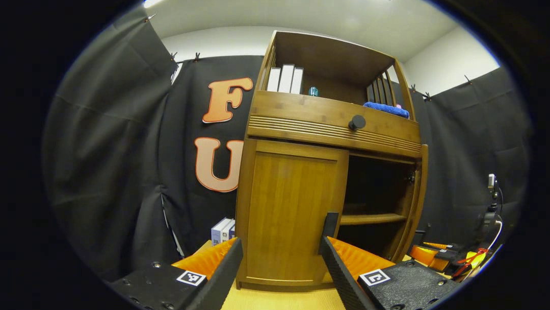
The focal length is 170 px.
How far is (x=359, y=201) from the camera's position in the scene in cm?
71.6

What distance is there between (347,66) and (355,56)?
0.287 ft

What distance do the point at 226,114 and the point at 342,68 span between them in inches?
27.42

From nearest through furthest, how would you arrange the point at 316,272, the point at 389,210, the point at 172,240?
the point at 316,272, the point at 389,210, the point at 172,240

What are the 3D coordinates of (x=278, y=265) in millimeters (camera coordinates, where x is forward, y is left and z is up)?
(376, -5, -365)

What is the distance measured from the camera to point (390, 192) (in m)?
0.514

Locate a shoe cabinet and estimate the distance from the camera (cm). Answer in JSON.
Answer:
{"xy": [331, 121], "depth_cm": 41.6}

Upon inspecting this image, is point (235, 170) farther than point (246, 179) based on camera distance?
Yes

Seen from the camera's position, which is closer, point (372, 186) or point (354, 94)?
point (372, 186)

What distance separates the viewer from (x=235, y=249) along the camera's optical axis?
0.120 m

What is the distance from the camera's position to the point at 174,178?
812 mm

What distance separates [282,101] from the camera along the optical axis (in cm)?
42.9

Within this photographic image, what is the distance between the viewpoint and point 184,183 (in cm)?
84.9

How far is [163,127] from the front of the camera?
77.9 centimetres

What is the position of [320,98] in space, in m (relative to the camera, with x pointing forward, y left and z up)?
(0.431, -0.130, 0.184)

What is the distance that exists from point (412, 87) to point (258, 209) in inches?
58.88

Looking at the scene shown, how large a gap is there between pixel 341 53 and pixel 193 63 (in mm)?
970

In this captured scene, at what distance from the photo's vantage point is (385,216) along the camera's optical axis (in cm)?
42.6
